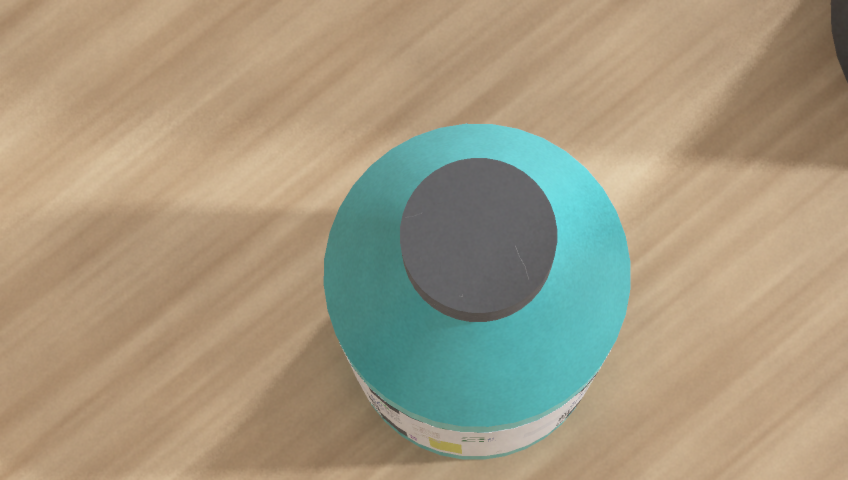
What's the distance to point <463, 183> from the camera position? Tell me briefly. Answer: Looks like 376 mm.
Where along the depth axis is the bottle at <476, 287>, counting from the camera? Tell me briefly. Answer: It's roughly 373 mm from the lens.
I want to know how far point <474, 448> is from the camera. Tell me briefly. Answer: 475 mm from the camera.
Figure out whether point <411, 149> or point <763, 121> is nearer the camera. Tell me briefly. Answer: Point <411, 149>, it seems.
